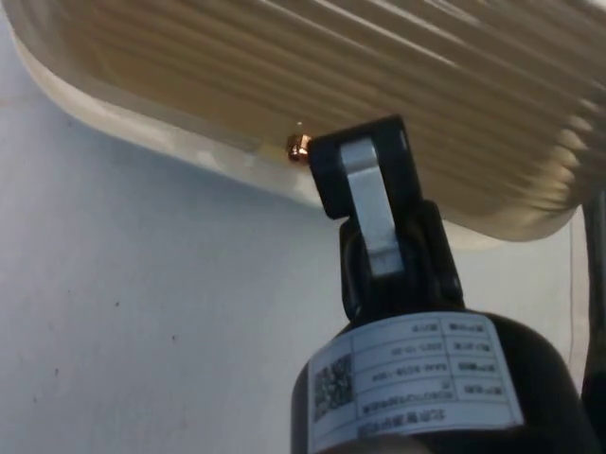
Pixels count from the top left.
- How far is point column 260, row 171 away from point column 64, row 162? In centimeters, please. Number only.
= 19.2
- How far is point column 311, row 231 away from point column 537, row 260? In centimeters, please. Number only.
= 22.6
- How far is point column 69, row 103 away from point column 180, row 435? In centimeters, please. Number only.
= 34.7
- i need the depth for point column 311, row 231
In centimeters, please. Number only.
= 50.1
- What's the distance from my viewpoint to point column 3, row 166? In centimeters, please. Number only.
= 43.7
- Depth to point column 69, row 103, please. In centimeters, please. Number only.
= 29.8
